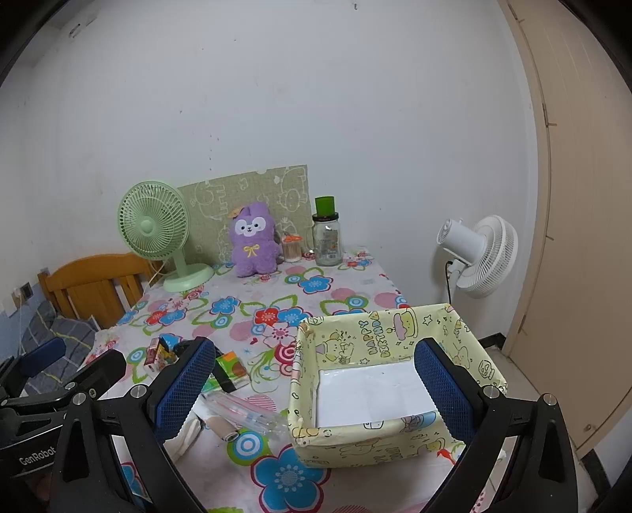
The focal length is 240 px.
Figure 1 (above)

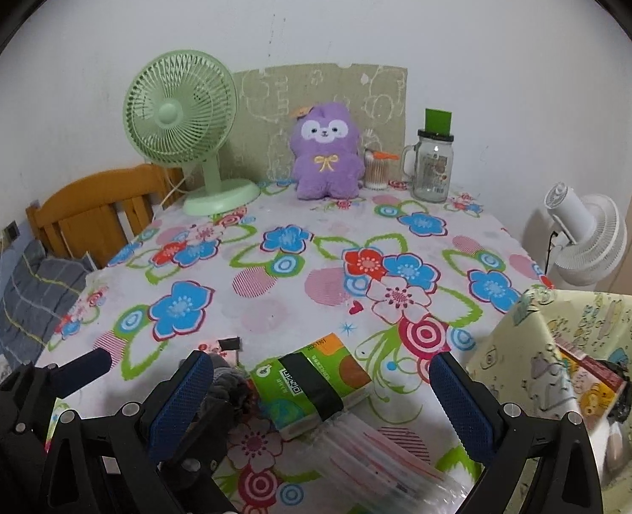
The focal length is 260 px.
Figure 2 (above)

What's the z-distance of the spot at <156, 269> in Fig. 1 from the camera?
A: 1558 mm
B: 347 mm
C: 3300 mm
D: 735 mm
D

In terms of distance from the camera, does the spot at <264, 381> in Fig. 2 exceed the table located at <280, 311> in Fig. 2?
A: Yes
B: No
B

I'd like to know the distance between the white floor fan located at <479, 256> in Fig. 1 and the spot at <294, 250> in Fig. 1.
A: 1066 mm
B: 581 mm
B

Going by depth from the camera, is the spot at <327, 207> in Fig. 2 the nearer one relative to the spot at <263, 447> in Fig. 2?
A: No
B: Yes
A

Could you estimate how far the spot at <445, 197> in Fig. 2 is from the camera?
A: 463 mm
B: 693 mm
A

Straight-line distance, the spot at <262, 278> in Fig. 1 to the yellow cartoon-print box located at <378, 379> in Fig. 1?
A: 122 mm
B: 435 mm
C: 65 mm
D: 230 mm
B

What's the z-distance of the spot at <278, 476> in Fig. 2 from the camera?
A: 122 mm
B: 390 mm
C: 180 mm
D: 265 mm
A

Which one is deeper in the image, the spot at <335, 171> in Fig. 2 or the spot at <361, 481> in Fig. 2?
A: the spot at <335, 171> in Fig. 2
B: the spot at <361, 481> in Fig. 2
A

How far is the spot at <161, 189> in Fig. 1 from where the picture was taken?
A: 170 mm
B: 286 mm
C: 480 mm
C

